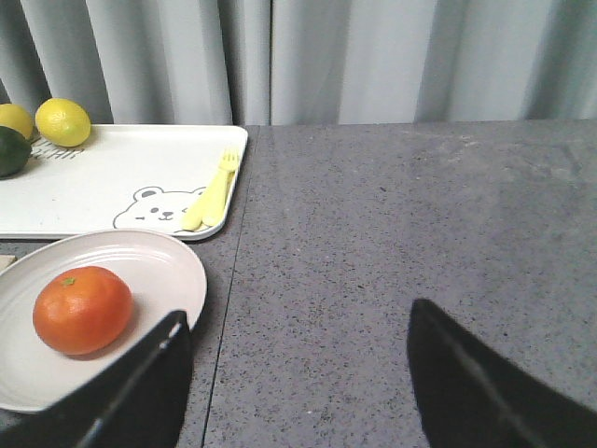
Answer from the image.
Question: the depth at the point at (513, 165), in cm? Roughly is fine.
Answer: about 61 cm

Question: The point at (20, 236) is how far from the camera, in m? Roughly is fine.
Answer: about 0.50 m

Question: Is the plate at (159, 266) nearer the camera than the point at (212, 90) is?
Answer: yep

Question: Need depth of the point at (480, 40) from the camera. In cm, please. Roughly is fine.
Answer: about 67 cm

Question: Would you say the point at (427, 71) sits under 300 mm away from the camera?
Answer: nope

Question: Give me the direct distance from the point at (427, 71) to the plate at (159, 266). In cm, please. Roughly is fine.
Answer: about 49 cm

